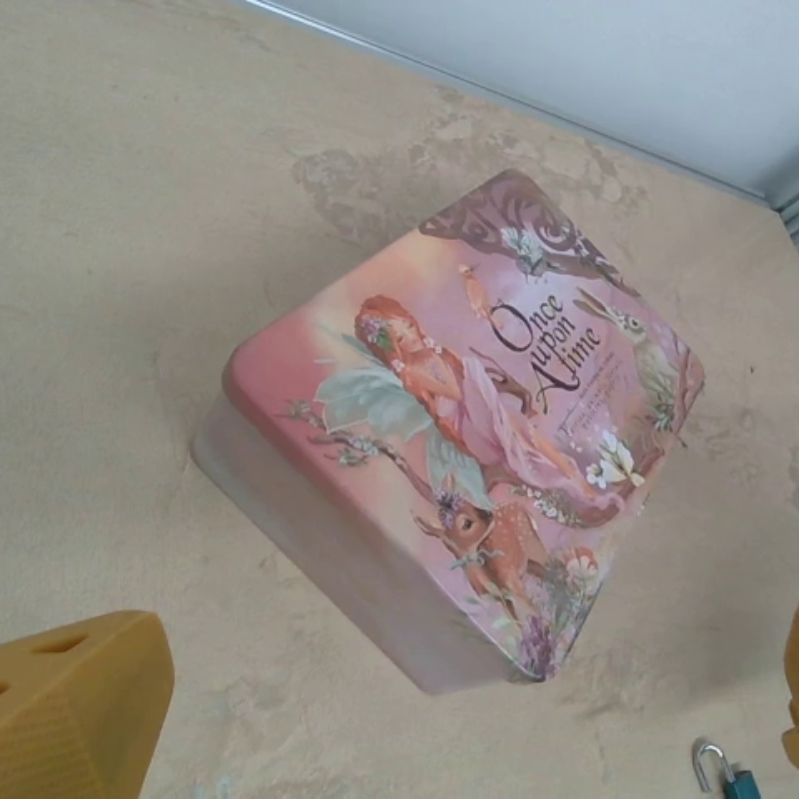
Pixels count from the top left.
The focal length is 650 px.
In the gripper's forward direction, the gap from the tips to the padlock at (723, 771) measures 18.0 centimeters.
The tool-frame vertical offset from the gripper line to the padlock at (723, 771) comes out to 30.1 centimeters down.
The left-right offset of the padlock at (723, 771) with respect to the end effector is 15.3 centimeters right.
